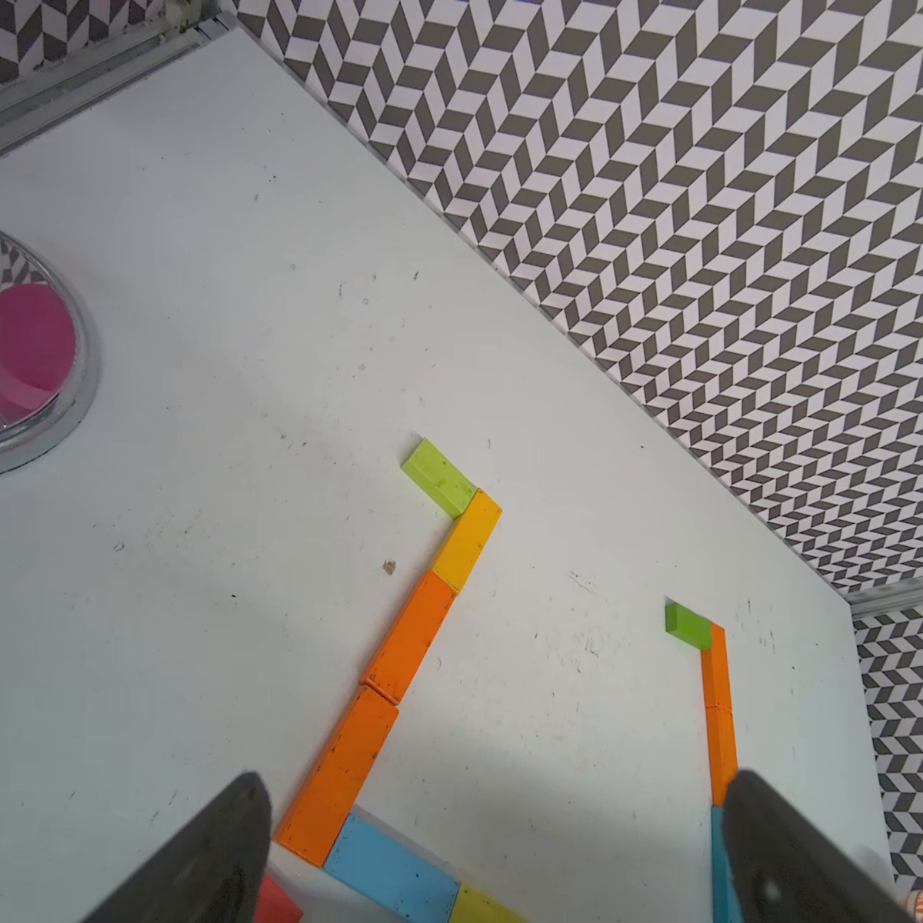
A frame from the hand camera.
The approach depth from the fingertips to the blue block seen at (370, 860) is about 12 centimetres.
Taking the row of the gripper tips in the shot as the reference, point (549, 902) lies below it.
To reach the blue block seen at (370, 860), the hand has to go left.
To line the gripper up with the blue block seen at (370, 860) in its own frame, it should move 6 centimetres left and 23 centimetres down.
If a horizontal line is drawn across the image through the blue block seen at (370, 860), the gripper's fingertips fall above it.
